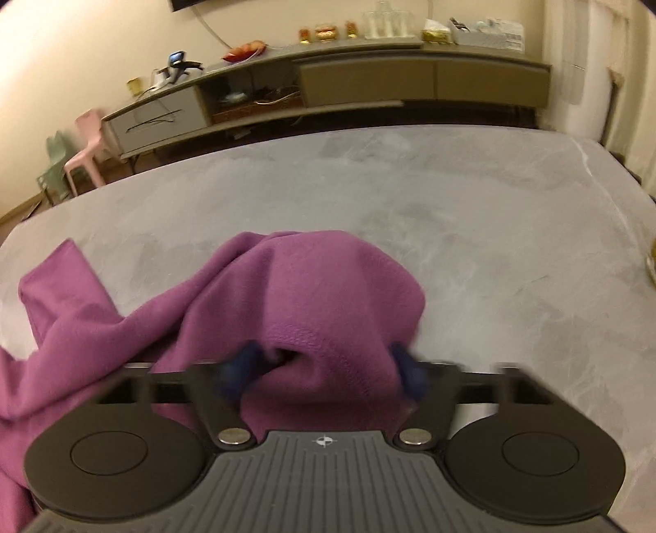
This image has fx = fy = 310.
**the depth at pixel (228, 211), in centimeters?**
26.8 cm

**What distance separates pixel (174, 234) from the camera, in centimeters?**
26.2 cm

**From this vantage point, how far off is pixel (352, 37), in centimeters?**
113.4 cm

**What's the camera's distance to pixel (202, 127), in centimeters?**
125.4 cm

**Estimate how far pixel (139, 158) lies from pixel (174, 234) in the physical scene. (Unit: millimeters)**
1827 mm

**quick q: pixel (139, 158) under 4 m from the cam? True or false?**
True

